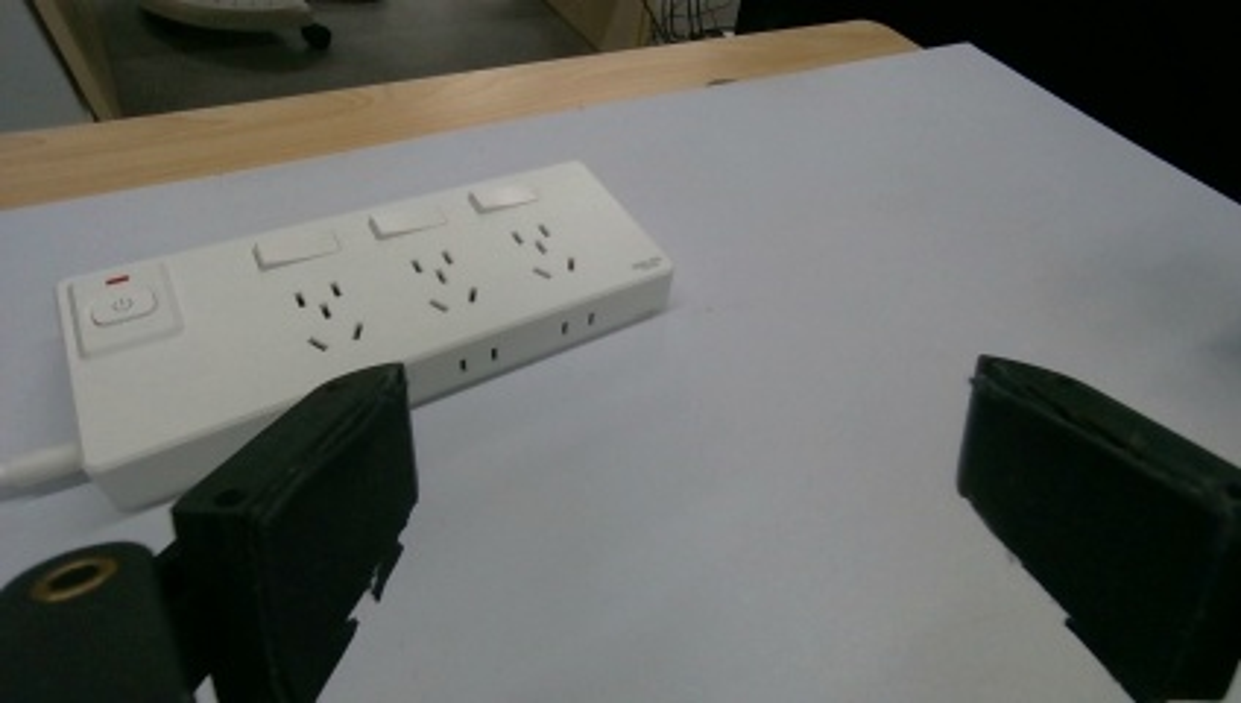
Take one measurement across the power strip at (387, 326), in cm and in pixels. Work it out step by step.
Actual size ≈ 21.3 cm
Edges: (74, 400), (670, 261)
Size in pixels = sqrt((670 - 74)^2 + (400 - 261)^2) = 612 px
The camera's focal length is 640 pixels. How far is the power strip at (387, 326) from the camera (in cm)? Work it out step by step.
Distance = focal length * actual size / size in pixels = 640 * 21.3 / 612 = 22.3 cm
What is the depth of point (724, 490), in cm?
23.7
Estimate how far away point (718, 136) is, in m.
0.399
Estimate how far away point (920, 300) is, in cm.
32.7
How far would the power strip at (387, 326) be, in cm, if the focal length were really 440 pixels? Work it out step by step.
Distance = focal length * actual size / size in pixels = 440 * 21.3 / 612 = 15.3 cm
